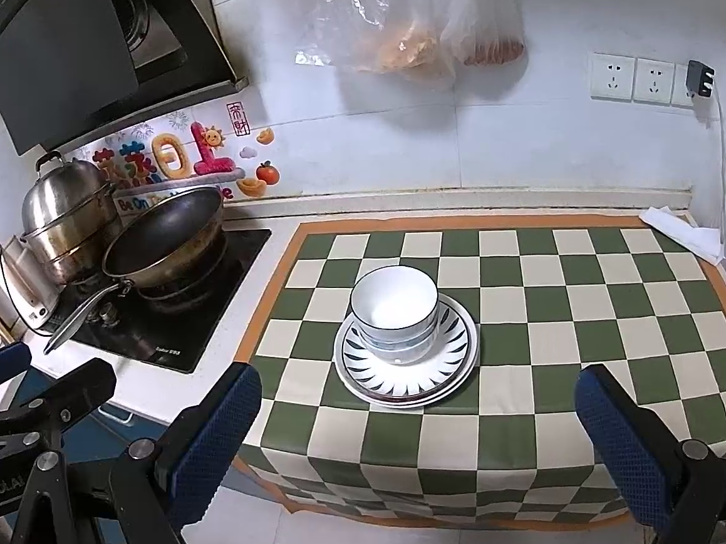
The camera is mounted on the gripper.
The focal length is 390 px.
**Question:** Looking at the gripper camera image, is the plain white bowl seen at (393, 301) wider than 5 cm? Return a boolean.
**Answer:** true

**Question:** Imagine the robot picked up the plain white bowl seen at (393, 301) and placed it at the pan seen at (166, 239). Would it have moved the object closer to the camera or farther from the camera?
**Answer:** farther

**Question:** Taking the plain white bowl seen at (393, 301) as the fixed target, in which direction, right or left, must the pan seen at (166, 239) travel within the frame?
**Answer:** right

